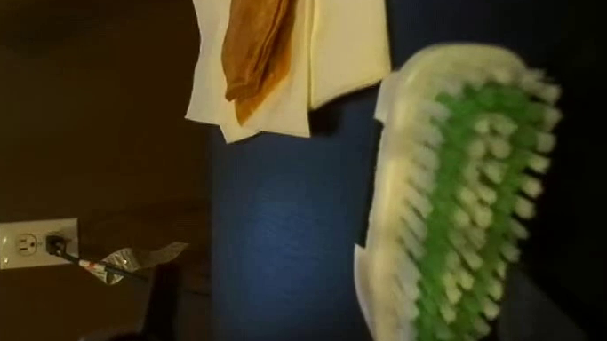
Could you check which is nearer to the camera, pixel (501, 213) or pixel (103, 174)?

Pixel (501, 213)

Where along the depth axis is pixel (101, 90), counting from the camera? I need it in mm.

951 mm

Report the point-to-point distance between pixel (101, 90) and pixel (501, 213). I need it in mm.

860 mm

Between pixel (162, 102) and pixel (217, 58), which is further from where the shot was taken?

Pixel (162, 102)

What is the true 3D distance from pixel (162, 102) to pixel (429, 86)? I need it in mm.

857 mm

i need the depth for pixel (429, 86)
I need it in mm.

178 mm

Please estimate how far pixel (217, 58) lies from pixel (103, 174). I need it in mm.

634 mm

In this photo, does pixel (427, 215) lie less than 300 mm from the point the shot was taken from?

Yes

